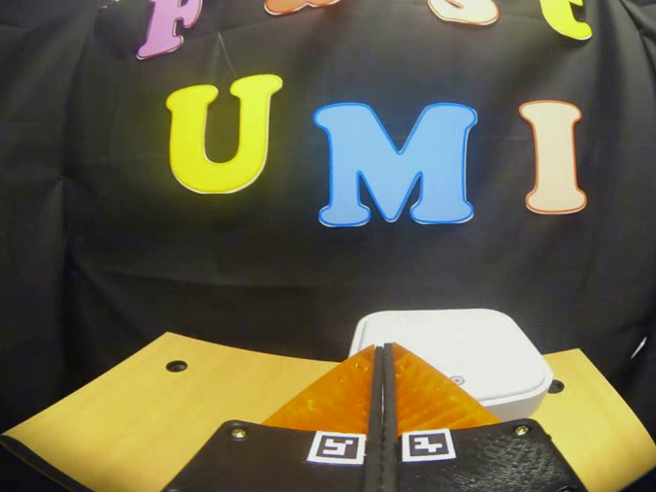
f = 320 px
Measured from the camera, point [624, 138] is 18 inches away.
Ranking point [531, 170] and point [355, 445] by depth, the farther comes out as point [531, 170].
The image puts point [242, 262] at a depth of 28 inches.
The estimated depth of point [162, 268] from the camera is 29 inches.
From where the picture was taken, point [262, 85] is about 23 inches away.
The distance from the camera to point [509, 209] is 23 inches.
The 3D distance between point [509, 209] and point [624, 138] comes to 16 inches.
